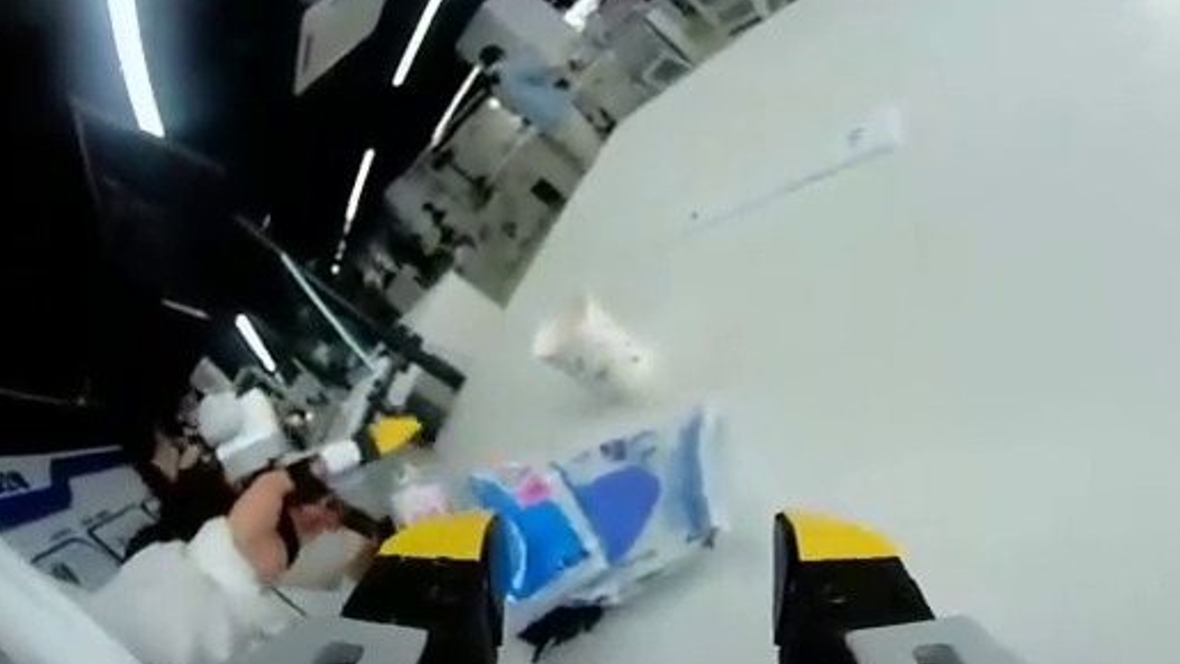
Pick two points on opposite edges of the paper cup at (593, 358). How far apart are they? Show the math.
Physical span ≈ 5.6 cm
Endpoints: (575, 379), (621, 328)
Apparent span = √((621 - 575)² + (379 - 328)²) = 69 px
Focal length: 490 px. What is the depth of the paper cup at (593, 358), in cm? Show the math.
Depth = focal length × physical span / apparent span = 490 × 5.6 / 69 = 39.8 cm
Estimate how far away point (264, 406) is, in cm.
31.4
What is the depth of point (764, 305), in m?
0.345
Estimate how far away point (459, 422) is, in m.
0.731
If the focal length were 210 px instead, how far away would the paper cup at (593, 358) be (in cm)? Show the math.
Depth = focal length × physical span / apparent span = 210 × 5.6 / 69 = 17.0 cm
